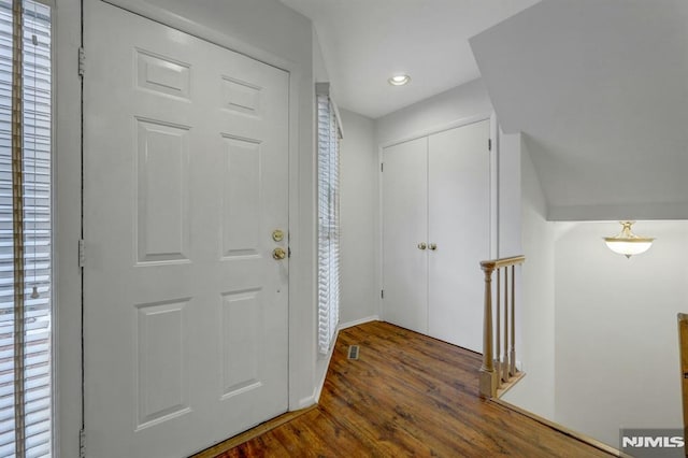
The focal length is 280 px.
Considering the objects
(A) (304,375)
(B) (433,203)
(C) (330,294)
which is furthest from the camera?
(B) (433,203)

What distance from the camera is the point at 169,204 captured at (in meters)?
1.29

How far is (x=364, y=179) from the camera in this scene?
3.30 meters

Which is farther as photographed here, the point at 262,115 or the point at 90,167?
the point at 262,115

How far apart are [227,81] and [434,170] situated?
2026 millimetres

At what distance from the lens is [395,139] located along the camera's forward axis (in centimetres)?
317

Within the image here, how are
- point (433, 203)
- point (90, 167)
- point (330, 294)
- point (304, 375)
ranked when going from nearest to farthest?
point (90, 167)
point (304, 375)
point (330, 294)
point (433, 203)

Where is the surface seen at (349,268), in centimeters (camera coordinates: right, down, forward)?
(7, 44, 319)

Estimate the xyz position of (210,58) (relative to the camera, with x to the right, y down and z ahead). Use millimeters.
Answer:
(-655, -834, 1390)

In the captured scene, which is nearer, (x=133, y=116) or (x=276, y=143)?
(x=133, y=116)

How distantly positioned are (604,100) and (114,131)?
2.66 meters

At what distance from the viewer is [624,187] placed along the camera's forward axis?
214 centimetres

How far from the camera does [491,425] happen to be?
1.59 metres

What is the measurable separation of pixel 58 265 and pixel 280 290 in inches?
36.8

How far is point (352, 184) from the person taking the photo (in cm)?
319

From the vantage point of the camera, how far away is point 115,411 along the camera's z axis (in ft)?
3.80

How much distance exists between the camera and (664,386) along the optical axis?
8.55 ft

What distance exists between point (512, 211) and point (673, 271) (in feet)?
5.72

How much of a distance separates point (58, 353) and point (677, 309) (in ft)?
14.0

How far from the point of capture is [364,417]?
5.43ft

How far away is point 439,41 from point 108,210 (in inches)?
86.7

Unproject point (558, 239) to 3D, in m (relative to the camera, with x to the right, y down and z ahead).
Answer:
(2.03, 0.10, 2.69)

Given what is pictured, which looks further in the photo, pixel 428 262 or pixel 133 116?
pixel 428 262
